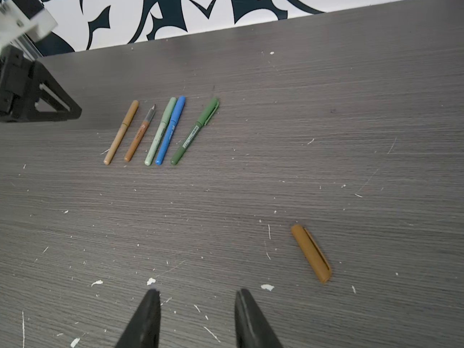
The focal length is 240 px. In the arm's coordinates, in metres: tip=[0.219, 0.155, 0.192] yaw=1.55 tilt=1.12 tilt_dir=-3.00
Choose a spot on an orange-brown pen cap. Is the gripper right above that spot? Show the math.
Orange-brown pen cap: pixel (316, 257)
Going straight down, the gripper lands at: (254, 330)
Error right in the picture ≈ 0.073 m
Error up in the picture ≈ 0.058 m
Picture right, in the arm's axes = (cos(yaw), sin(yaw)) = (cos(1.55), sin(1.55)) = (0.021, 1.000)
Picture up, in the arm's axes = (-sin(yaw), cos(yaw)) = (-1.000, 0.021)
Move = error right × picture right + error up × picture up = 0.073 × (0.021, 1.000) + 0.058 × (-1.000, 0.021) = (-0.056, 0.074) m
Goal = tip + move = (0.219, 0.155) + (-0.056, 0.074) = (0.163, 0.229) m
Length of the move = √((-0.056)² + 0.074²) = 0.093 m
Lined up (within 0.02 m)? 0.093 ≥ 0.02, so no
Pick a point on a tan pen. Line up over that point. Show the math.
Tan pen: pixel (133, 105)
Going straight down, the gripper lands at: (254, 330)
Error right in the picture ≈ -0.186 m
Error up in the picture ≈ 0.356 m
Picture right, in the arm's axes = (cos(yaw), sin(yaw)) = (cos(1.55), sin(1.55)) = (0.021, 1.000)
Picture up, in the arm's axes = (-sin(yaw), cos(yaw)) = (-1.000, 0.021)
Move = error right × picture right + error up × picture up = -0.186 × (0.021, 1.000) + 0.356 × (-1.000, 0.021) = (-0.360, -0.179) m
Goal = tip + move = (0.219, 0.155) + (-0.360, -0.179) = (-0.141, -0.024) m
Length of the move = √((-0.360)² + (-0.179)²) = 0.402 m
Lined up to begin with (within 0.02 m)? 0.402 ≥ 0.02, so no
